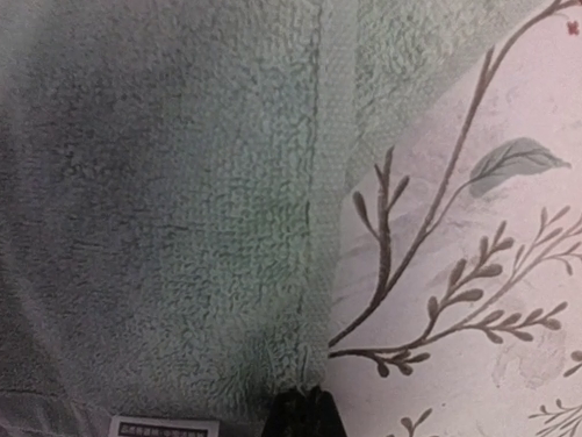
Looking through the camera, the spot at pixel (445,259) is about 8.5 centimetres away.
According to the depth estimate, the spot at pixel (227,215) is 8.5 centimetres from the camera.
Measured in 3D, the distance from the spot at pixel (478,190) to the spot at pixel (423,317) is 3.2 centimetres.
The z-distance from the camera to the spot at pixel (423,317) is 8.8 centimetres.
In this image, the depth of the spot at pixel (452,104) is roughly 7.8 centimetres.
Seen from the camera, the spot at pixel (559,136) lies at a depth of 7.6 centimetres.
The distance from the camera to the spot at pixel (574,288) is 8.3 centimetres.
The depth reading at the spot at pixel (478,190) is 8.1 centimetres.
